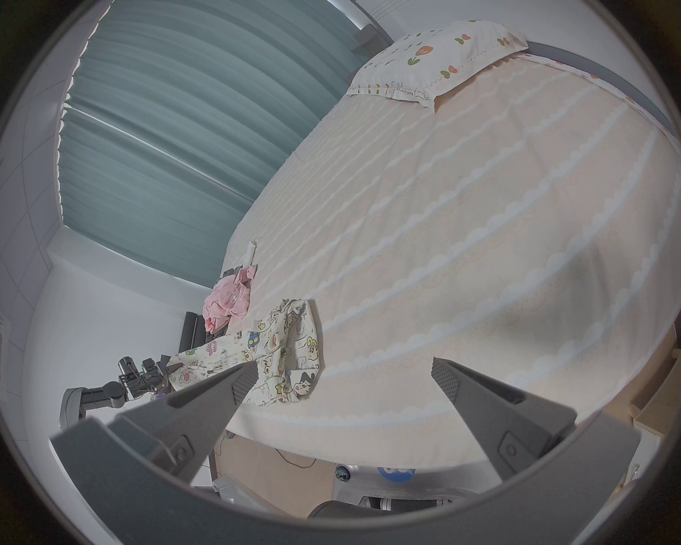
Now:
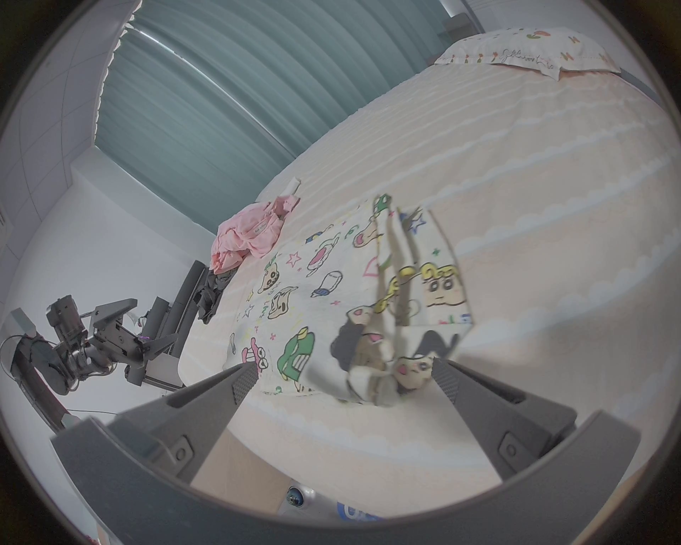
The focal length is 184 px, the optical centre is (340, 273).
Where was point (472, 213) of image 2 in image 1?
[328, 305]
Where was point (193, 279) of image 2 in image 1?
[189, 329]
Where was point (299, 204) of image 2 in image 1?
[257, 273]
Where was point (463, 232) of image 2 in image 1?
[324, 318]
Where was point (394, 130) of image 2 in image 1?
[306, 204]
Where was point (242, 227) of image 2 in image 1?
[222, 301]
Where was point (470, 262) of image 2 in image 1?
[325, 336]
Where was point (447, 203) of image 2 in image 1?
[320, 296]
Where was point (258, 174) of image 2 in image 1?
[222, 222]
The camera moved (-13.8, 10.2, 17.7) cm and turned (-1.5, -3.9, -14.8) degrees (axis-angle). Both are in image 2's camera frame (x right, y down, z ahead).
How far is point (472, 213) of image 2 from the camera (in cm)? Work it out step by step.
Match in image 1: (328, 305)
Lens distortion: too large to triangulate
Depth by eye ≈ 14.7 cm
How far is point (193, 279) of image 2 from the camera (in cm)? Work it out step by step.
Match in image 1: (189, 329)
Lens distortion: too large to triangulate
Depth by eye ≈ 191.0 cm
